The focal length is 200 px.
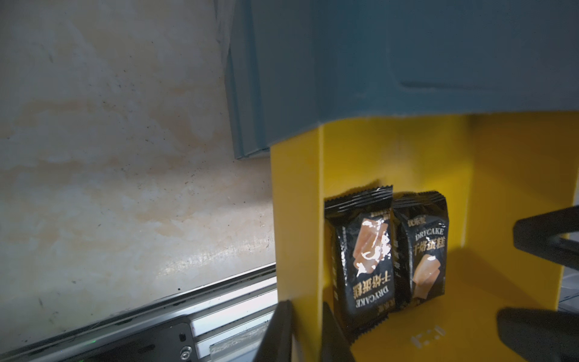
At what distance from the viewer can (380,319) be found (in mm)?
133

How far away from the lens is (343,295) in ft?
0.390

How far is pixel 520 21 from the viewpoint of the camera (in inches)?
2.41

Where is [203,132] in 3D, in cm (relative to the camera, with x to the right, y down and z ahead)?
(-10.4, -5.9, 23.6)

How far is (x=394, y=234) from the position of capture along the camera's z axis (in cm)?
13.6

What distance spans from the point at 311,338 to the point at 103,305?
0.260 m

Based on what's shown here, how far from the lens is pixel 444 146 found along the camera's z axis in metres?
0.166

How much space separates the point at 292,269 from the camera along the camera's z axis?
8.1 cm

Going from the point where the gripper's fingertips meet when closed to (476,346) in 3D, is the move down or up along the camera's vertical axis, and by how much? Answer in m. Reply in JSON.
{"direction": "down", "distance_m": 0.045}

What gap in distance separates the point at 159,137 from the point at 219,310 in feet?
0.679

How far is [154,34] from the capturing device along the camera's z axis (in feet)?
0.686

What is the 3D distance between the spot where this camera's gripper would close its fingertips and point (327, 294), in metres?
0.040

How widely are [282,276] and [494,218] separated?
186 mm

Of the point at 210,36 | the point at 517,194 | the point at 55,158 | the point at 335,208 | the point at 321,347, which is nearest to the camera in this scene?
the point at 321,347

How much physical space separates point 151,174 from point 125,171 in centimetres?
2.2

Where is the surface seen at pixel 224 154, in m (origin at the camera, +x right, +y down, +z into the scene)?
(-0.084, -0.037, 0.247)

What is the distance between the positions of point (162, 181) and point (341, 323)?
21.8 cm

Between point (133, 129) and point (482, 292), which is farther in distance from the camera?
point (133, 129)

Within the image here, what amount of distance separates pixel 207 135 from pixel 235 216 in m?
0.098

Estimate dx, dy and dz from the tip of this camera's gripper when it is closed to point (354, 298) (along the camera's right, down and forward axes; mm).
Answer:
(37, 12, 27)

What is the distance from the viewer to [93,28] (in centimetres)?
19.0

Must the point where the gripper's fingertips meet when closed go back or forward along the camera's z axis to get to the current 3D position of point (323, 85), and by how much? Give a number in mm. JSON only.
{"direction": "back", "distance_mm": 49}

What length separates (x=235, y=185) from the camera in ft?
0.836

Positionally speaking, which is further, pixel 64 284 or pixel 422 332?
pixel 64 284

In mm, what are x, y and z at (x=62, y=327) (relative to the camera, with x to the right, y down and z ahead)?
(-231, 131, 202)

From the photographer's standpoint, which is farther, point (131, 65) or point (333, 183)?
point (131, 65)

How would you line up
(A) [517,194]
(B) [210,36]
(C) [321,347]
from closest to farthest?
(C) [321,347], (A) [517,194], (B) [210,36]
